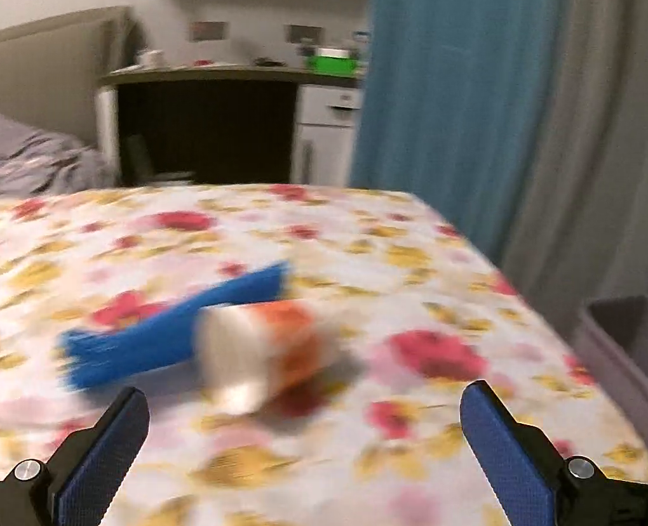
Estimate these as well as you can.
Depth estimate for pixel (x=12, y=295), please. Answer in meters.
0.296 metres
Give the 3D distance separating pixel (x=194, y=488) and pixel (x=532, y=159). Answer in meters.
0.633 metres
how far away is pixel (x=12, y=295) from pixel (x=483, y=443)
Answer in meters.
0.413 metres
What's the depth of pixel (x=194, y=488) in this frame (meters)?
0.183 metres
Camera-wise, pixel (x=532, y=159) or pixel (x=197, y=155), which is closer?
Pixel (x=532, y=159)
